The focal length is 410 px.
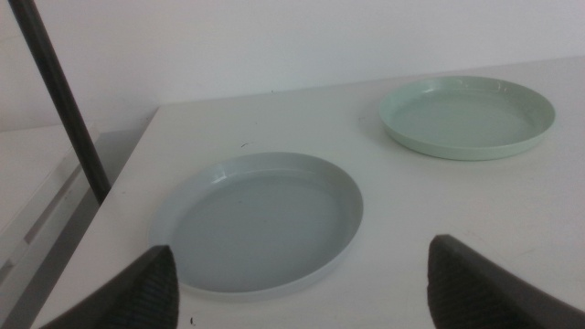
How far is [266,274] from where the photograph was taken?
0.327 meters

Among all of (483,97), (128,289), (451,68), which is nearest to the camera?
(128,289)

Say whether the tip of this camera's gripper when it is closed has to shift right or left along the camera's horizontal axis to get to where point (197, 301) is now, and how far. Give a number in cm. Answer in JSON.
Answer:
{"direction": "left", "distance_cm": 7.5}

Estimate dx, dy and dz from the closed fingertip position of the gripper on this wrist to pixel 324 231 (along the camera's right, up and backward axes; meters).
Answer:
(0.024, -0.028, -0.243)

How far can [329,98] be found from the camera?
2.021 ft

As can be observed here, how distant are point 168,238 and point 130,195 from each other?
0.109 metres

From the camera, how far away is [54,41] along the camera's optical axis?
597 millimetres

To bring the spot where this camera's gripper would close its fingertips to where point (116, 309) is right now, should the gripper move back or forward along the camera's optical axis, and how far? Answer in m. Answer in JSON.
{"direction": "back", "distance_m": 0.036}

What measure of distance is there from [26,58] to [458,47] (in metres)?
0.631

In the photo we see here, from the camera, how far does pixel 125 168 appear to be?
0.509 m

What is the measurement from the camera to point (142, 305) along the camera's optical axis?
9.4cm

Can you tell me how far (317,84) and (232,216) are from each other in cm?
31.2

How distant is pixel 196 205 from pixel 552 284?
309 mm

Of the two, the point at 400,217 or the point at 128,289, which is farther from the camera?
the point at 400,217

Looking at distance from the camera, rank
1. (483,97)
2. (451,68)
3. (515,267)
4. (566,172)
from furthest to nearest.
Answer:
(451,68)
(483,97)
(566,172)
(515,267)

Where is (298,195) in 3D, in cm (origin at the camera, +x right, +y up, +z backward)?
(0.6, -3.0, -41.2)

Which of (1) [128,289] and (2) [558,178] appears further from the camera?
(2) [558,178]

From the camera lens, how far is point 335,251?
1.104 ft

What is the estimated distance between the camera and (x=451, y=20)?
585mm

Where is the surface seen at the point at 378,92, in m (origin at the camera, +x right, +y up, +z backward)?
(0.128, 0.107, -0.613)

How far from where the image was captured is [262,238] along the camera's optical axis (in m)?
0.363

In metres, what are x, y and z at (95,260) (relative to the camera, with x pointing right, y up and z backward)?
(-0.173, -0.085, -0.367)

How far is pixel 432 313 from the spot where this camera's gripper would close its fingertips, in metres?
0.037

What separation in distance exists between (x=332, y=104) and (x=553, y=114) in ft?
0.887

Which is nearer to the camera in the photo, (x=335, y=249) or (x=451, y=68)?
(x=335, y=249)

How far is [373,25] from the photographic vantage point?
0.587m

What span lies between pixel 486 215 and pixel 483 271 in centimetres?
30.2
